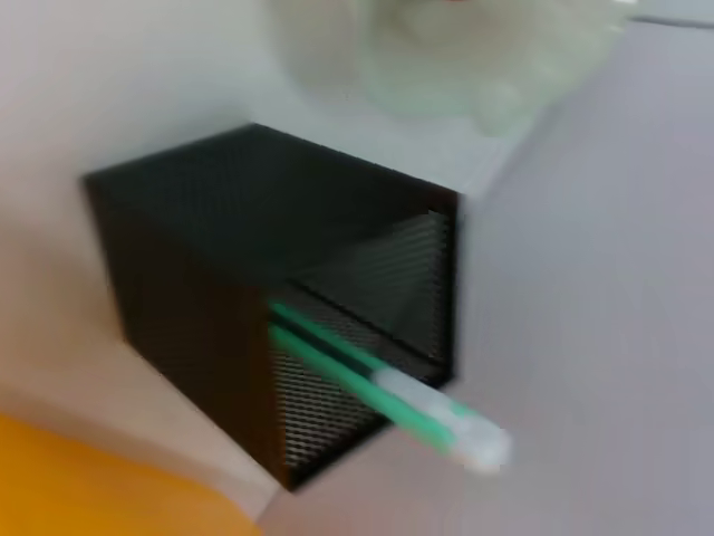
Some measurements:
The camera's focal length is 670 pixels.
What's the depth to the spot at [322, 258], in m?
It's about 0.170 m away.
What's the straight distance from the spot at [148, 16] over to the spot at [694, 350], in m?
It comes to 0.247 m.
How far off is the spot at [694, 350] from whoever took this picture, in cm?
I'd say 28.4 cm.
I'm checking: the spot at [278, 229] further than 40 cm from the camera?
No
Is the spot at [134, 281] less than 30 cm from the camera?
Yes
